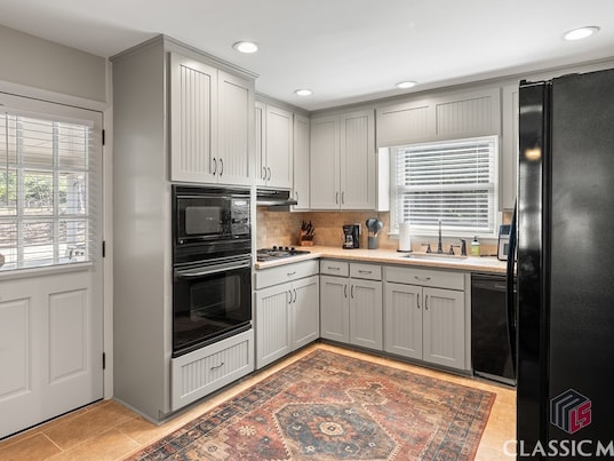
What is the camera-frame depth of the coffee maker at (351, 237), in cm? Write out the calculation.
Edges: (351, 223), (351, 249)
Physical span across the line of sight ≈ 27.2 cm
Span in the image = 249 - 223 = 26 px
Focal length ≈ 390 px
Distance = focal length · physical span / span in the image = 390 · 27.2 / 26 = 408.0 cm
